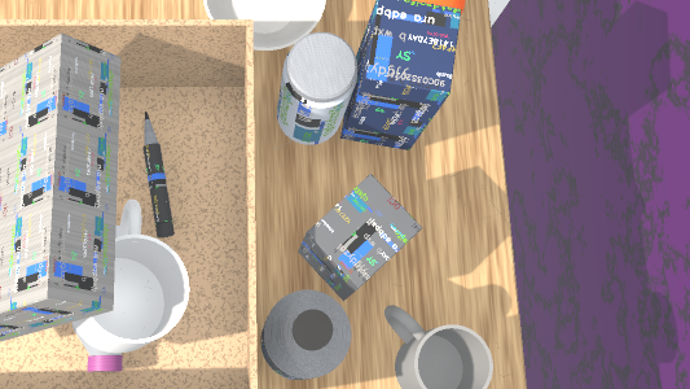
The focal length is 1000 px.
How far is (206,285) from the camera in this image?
92.1 cm

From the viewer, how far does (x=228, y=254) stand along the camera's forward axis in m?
0.93

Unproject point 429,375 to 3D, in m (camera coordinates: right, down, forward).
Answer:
(0.076, 0.165, 0.927)

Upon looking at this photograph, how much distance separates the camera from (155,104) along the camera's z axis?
0.95 metres

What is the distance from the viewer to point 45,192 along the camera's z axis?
702 mm

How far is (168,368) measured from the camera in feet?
2.96

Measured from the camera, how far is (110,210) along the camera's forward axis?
0.73 metres

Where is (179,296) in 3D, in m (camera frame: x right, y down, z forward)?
(-0.132, 0.081, 0.796)

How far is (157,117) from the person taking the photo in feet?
3.10

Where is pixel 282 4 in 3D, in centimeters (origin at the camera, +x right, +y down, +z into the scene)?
(-6.2, -18.7, 98.1)

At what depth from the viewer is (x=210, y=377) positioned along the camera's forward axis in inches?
35.66

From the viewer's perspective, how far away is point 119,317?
84.8cm
